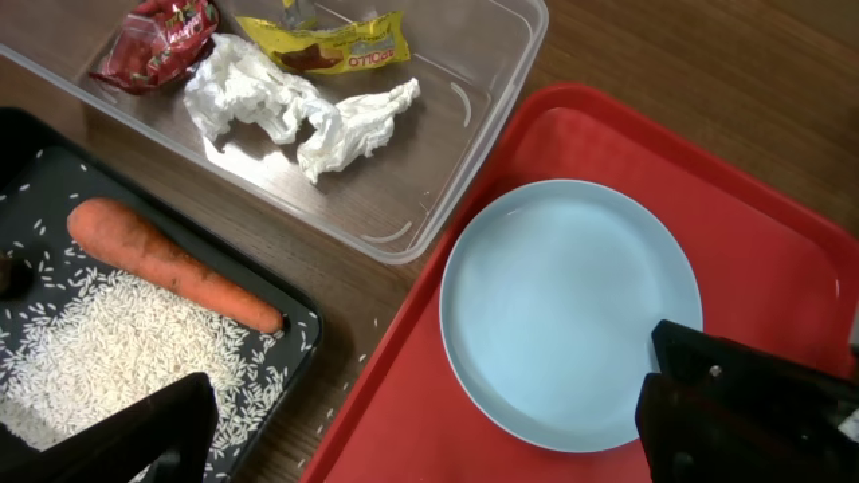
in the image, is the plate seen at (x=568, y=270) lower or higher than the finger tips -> higher
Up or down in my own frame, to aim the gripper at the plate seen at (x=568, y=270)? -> down
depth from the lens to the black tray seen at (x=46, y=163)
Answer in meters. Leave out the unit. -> 0.315
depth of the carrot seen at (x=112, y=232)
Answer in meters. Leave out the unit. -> 0.275
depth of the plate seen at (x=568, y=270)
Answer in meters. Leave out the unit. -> 0.323
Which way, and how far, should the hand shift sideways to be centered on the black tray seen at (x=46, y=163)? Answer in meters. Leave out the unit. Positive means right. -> -0.281
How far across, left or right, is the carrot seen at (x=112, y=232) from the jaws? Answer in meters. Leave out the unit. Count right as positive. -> -0.203
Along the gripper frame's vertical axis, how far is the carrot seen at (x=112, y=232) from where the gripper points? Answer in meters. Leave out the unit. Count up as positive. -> -0.043
